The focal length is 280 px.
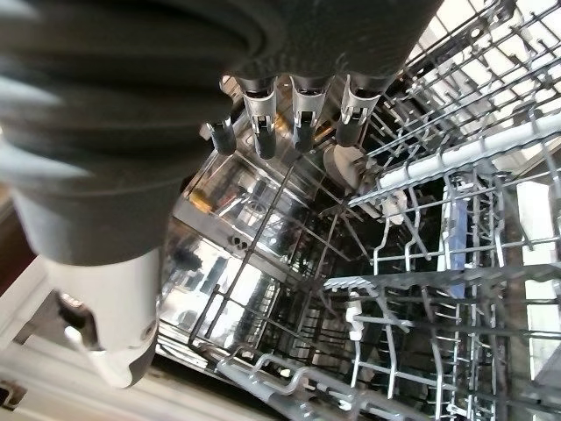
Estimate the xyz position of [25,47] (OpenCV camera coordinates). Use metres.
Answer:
(-0.033, -0.024, 0.037)

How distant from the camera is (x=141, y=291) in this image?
2.63 inches

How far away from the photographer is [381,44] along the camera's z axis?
0.222ft

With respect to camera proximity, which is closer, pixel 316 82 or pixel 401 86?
pixel 316 82

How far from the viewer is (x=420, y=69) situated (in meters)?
0.454

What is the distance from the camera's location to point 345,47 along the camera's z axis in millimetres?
67

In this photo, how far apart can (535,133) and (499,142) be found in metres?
0.022

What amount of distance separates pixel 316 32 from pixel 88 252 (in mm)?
66

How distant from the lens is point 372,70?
0.077 metres

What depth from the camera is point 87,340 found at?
2.80 inches

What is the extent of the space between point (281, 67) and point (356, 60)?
2.0cm

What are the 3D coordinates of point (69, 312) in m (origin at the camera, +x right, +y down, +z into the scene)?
(-0.047, 0.020, 0.065)

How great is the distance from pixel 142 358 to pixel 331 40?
0.100 meters

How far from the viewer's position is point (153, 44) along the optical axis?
4.2 centimetres

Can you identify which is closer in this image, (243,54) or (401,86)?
(243,54)

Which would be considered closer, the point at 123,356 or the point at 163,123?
the point at 163,123

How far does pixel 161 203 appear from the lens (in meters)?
0.058
